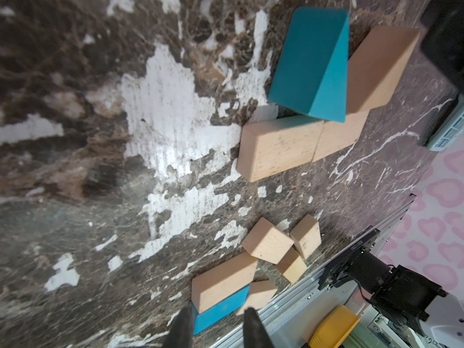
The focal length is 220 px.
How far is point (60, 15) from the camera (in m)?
0.066
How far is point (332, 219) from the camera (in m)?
0.306
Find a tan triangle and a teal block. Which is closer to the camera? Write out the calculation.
Tan triangle: at (377, 61), depth ≈ 14.2 cm
Teal block: at (309, 86), depth ≈ 10.9 cm
Comparison: 10.9 < 14.2
Closer: teal block
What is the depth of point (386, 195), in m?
0.416
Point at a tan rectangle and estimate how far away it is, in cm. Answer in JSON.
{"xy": [218, 283], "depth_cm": 17.7}
